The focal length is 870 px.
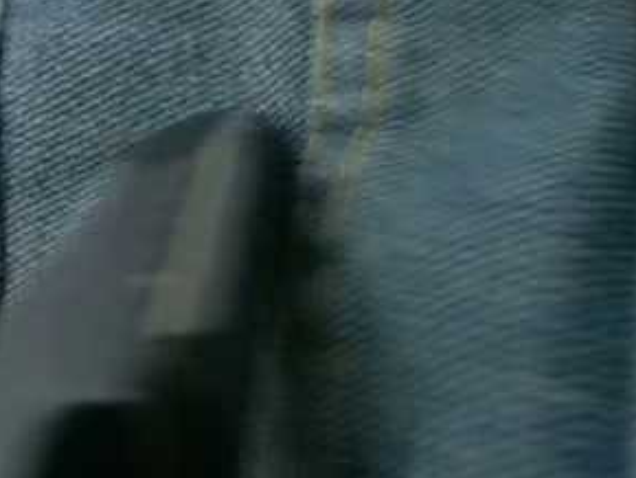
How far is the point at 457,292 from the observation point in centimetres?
8.2

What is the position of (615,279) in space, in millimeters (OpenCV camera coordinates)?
(27, 4, 77)

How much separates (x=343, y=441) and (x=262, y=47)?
0.045 metres

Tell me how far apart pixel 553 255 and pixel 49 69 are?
6.4cm

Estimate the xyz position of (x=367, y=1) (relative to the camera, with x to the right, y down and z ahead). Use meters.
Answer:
(0.005, -0.027, 0.095)

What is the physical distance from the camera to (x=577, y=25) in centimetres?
8.6

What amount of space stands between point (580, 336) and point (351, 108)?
3.5cm

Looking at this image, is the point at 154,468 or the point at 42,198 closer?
the point at 154,468

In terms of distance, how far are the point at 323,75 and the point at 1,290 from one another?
4.2 cm

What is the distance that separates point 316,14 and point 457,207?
3.0cm

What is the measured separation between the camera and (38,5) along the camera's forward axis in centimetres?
10.7

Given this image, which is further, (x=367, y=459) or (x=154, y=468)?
(x=367, y=459)

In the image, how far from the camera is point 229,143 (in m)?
0.087

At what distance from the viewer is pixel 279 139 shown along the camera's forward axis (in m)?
0.095

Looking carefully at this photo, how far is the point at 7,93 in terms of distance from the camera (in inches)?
4.12

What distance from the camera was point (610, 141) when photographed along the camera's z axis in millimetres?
80

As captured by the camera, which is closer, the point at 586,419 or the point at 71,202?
the point at 586,419

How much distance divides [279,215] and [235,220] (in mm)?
16

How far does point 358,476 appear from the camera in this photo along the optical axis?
8.4 cm

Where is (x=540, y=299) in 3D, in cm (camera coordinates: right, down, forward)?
(2.0, 0.5, 7.7)

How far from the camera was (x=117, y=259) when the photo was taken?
6.8cm
